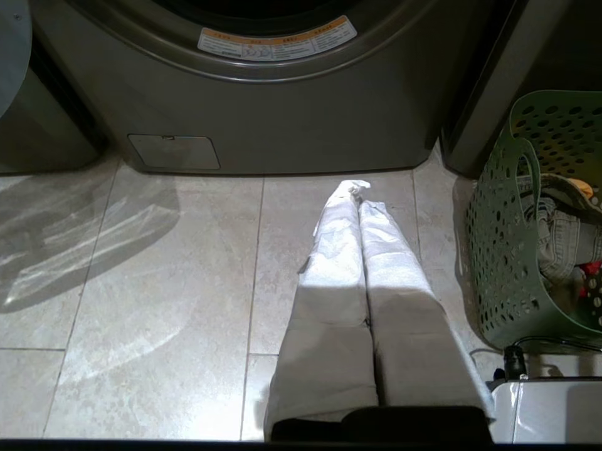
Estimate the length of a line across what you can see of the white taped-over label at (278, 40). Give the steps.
Real span ≈ 24.2 cm
Edges: (199, 48), (356, 34)
Apparent span = √((356 − 199)² + (48 − 34)²) = 158 px
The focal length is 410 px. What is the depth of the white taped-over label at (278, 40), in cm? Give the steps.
Distance = focal length × real span / apparent span = 410 × 24.2 / 158 = 62.8 cm
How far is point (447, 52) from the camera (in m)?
0.622
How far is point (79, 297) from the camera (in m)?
0.777
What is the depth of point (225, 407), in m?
0.701
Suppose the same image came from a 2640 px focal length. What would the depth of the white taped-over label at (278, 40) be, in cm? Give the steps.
Distance = focal length × real span / apparent span = 2640 × 24.2 / 158 = 404.4 cm
